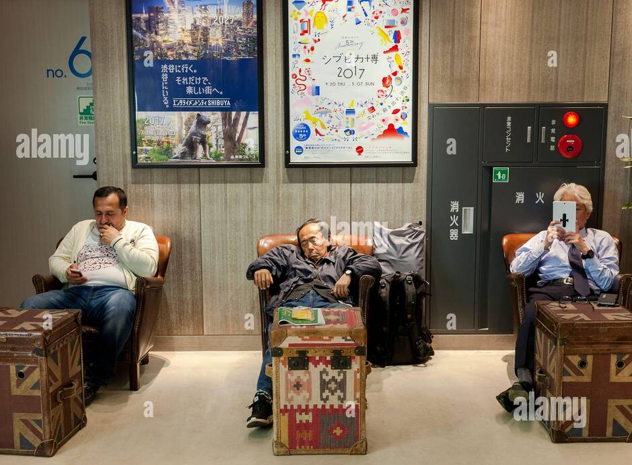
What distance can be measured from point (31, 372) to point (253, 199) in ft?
6.78

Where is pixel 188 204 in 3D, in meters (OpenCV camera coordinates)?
(-0.84, -0.18, 5.34)

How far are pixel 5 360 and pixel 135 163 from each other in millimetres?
1913

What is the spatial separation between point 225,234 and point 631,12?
300 cm

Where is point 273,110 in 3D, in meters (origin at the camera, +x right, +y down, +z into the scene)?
(-0.27, -0.79, 5.24)

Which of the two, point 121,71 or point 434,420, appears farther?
point 121,71

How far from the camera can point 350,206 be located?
5316 mm

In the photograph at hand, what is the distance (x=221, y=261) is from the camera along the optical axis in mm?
5374

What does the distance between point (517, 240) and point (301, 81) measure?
173 centimetres

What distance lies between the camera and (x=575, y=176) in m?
5.20

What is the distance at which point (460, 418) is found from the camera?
4.17 meters

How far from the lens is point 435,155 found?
5239 mm

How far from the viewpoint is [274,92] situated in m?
5.23

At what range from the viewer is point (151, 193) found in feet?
17.5

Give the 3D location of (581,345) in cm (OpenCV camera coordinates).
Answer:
(127, 54, 372)

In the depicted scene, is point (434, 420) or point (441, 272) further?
point (441, 272)

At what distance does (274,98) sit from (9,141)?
190 cm

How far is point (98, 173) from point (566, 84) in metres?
3.11

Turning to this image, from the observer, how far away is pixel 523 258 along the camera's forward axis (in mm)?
4674

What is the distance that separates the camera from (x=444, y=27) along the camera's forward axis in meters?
5.14
